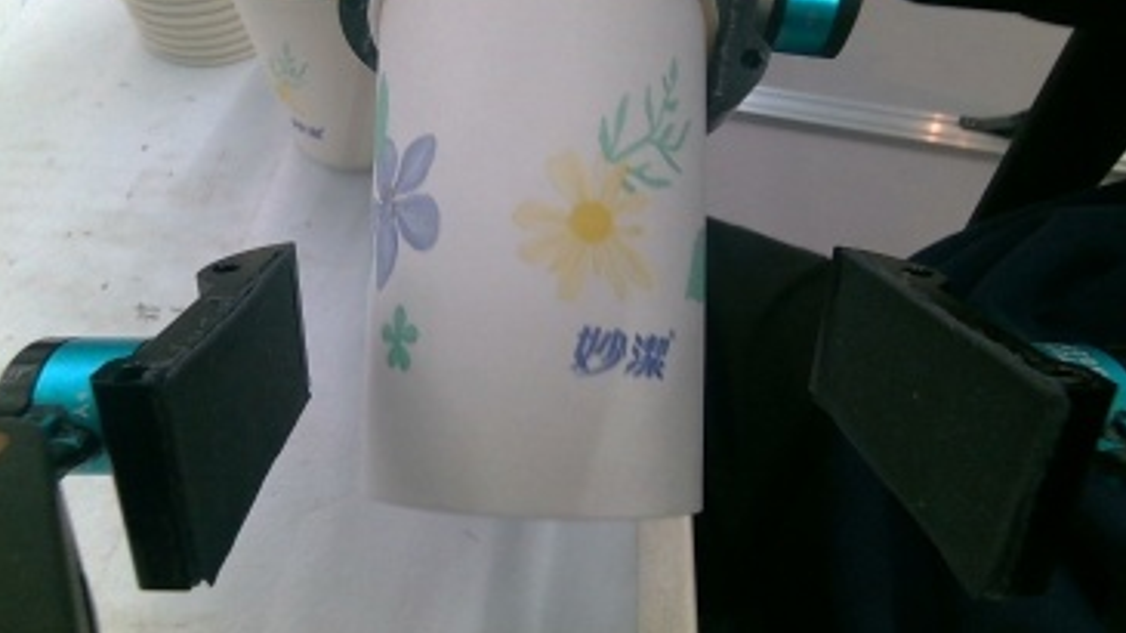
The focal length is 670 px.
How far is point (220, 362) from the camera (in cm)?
7.9
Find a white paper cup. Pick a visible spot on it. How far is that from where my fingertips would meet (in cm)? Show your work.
Where the fingertips would meet: at (556, 318), depth: about 11.4 cm
White paper cup: at (541, 16), depth: about 9.2 cm
Ahead = object depth - fingertip depth = 9.2 - 11.4 = -2.2 cm
Right of the fingertips: about -0.4 cm
Down from the fingertips: about -4.3 cm
Total distance = sqrt(ahead^2 + right^2 + down^2) = sqrt((-2.2)^2 + (-0.4)^2 + (-4.3)^2) = 4.8 cm
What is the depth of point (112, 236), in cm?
24.2
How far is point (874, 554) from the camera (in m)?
0.255
